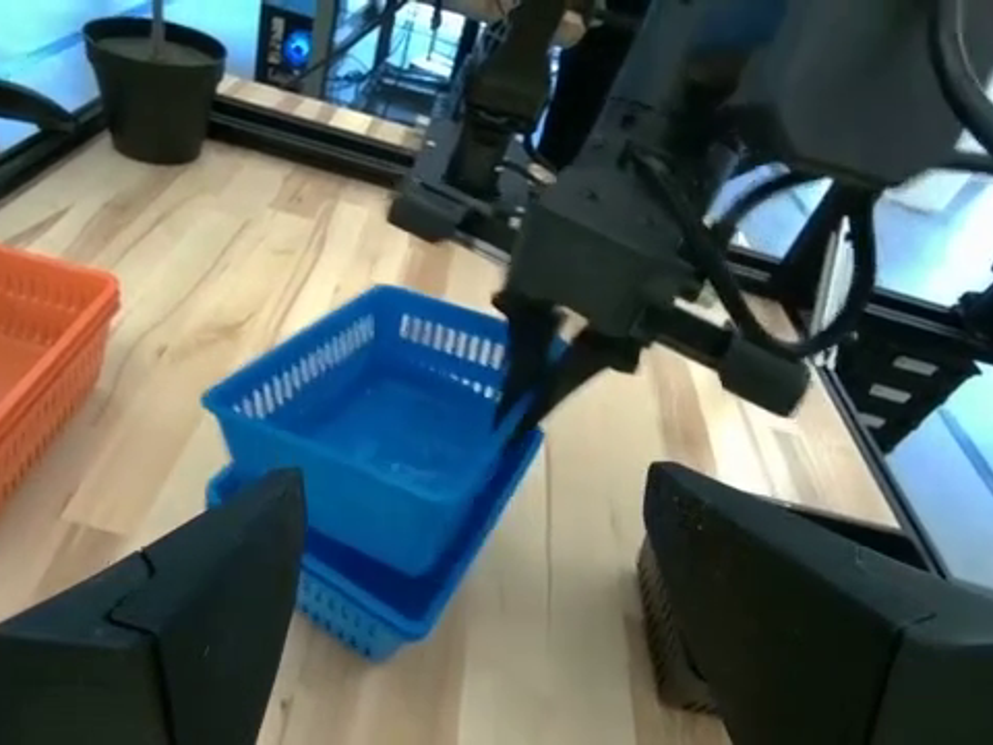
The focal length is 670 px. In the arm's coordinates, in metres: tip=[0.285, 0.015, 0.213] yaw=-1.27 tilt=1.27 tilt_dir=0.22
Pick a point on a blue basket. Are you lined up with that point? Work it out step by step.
Blue basket: at (377, 607)
Where the gripper would land if it went straight down: below the image
Offset right in the image ≈ 0.014 m
Offset up in the image ≈ 0.083 m
Image right, in the arm's axes = (cos(yaw), sin(yaw)) = (cos(-1.27), sin(-1.27)) = (0.296, -0.955)
Image up, in the arm's axes = (-sin(yaw), cos(yaw)) = (0.955, 0.296)
Move = offset right · image right + offset up · image up = 0.014 · (0.296, -0.955) + 0.083 · (0.955, 0.296) = (0.083, 0.011) m
New position = tip + move = (0.285, 0.015) + (0.083, 0.011) = (0.368, 0.026) m
Length of the move = √(0.083² + 0.011²) = 0.084 m
Lined up (within 0.02 m)? 0.084 ≥ 0.02, so no
